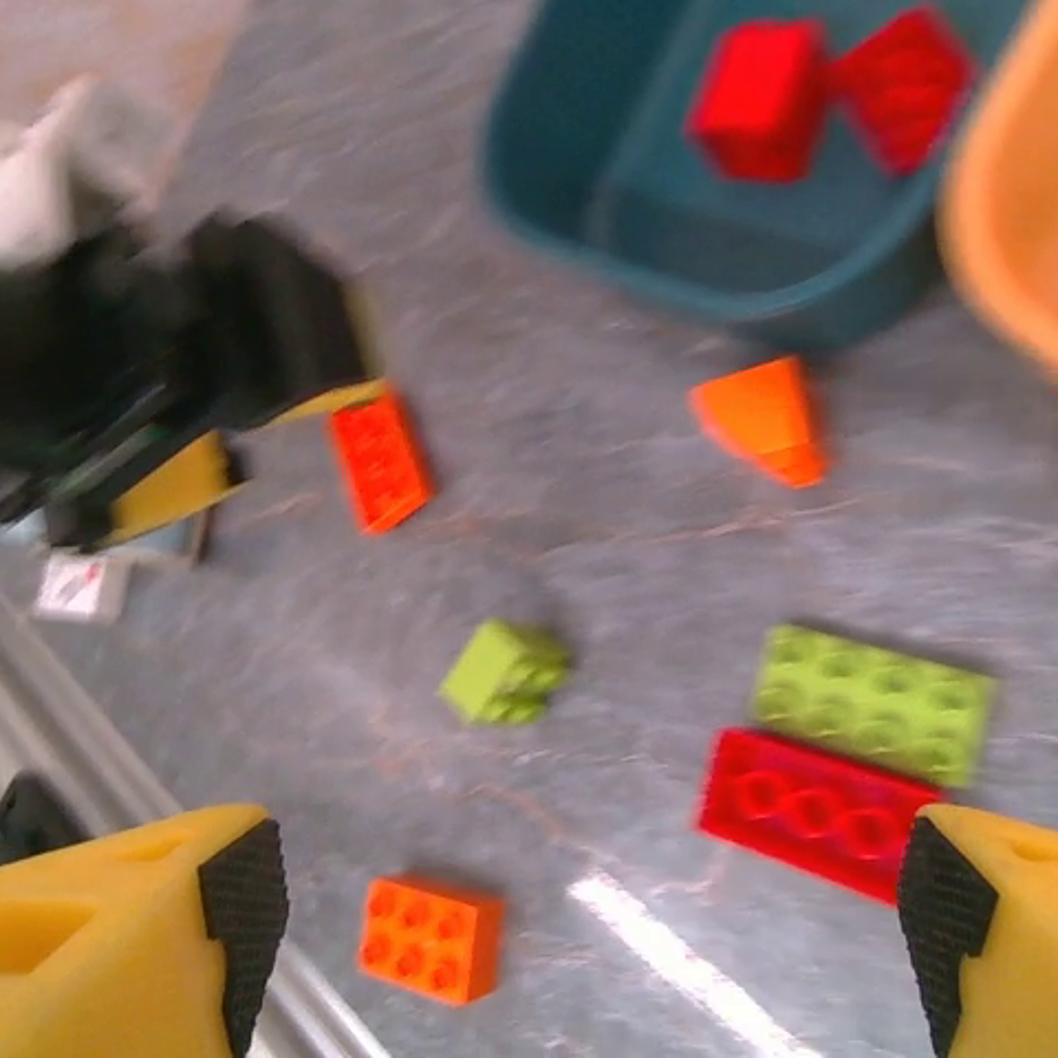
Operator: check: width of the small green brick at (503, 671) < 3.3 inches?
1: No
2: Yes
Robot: 2: Yes
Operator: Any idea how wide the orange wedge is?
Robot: 1.2 inches
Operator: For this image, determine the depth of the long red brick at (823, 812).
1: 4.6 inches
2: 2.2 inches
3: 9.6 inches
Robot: 3: 9.6 inches
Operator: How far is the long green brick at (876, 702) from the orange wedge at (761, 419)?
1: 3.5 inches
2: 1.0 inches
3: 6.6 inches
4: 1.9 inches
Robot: 1: 3.5 inches
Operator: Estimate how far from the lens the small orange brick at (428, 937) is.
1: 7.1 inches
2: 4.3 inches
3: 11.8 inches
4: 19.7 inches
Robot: 3: 11.8 inches
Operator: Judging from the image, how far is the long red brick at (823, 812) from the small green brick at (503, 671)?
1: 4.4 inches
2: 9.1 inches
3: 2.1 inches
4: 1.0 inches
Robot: 1: 4.4 inches
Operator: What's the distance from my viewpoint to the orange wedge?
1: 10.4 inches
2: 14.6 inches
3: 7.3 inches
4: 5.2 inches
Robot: 1: 10.4 inches
